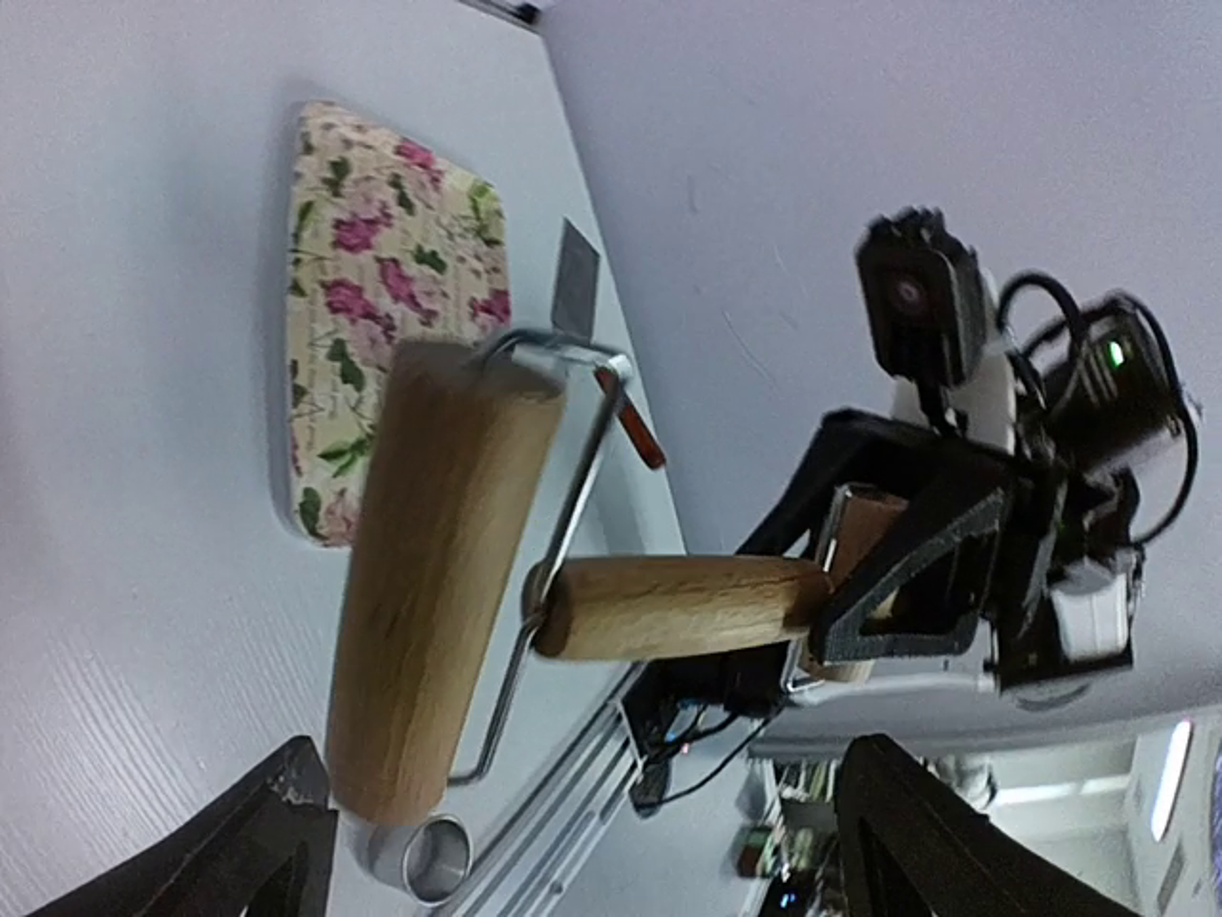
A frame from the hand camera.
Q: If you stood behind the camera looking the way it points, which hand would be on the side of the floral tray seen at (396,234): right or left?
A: Left
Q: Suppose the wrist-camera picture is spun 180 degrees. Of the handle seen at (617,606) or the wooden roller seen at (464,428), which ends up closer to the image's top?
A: The handle
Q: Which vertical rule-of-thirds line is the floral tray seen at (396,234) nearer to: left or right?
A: Left
